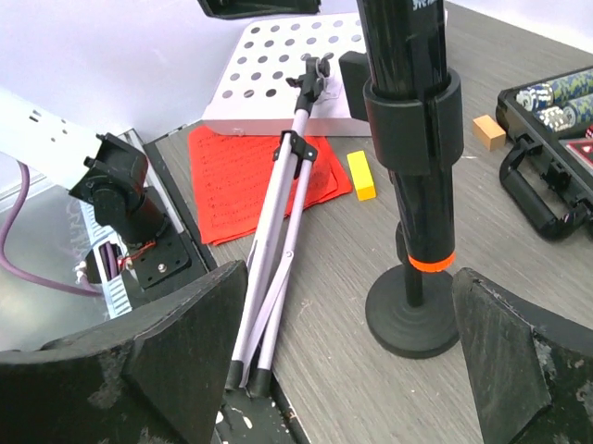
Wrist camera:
Would a move to the left bring the gripper in line with the black stand at 410,310? No.
how far left-right is the glossy black cylindrical microphone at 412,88 relative to the hand
Give it in m. 0.028 metres to the right.
How far are the fingers' ends from the black clip at 306,153? Give it in m. 0.415 metres.
The black stand at 410,310: still ahead of the fingertips after they advance 0.3 metres in the direction they face? No.
